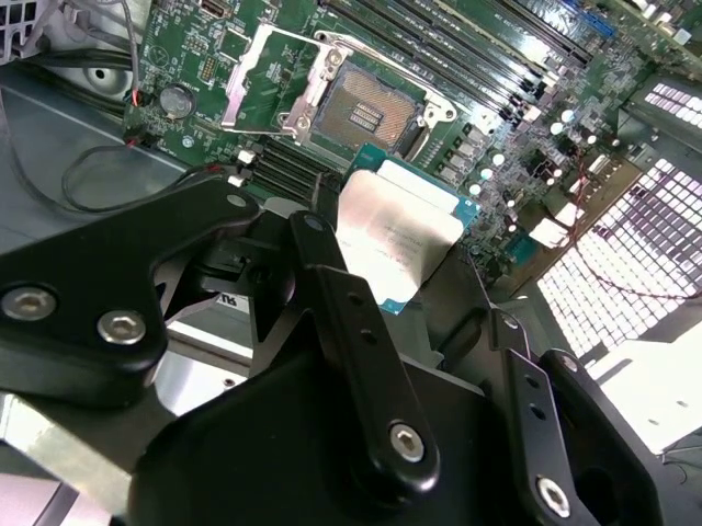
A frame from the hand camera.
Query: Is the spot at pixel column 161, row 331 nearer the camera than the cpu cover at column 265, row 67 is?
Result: Yep
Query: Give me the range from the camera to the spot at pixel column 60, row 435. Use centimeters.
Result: Depth: 6 centimeters.
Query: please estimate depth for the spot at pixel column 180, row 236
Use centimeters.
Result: Roughly 9 centimeters.
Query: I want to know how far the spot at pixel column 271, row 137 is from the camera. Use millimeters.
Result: Depth: 296 millimeters.
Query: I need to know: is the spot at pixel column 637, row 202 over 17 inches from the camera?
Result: Nope
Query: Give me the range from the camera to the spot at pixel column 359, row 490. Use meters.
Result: Somewhere near 0.06 meters.
